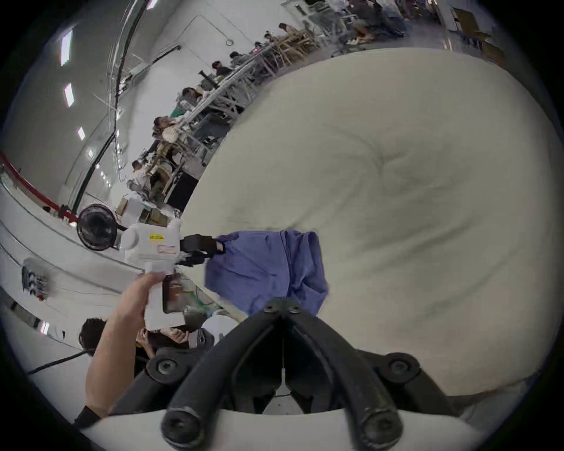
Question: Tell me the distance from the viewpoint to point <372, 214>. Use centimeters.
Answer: Close to 27.0 cm.

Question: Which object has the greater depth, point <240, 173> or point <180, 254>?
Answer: Point <240, 173>, it's more distant.

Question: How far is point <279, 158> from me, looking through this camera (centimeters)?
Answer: 48.6 cm or so.

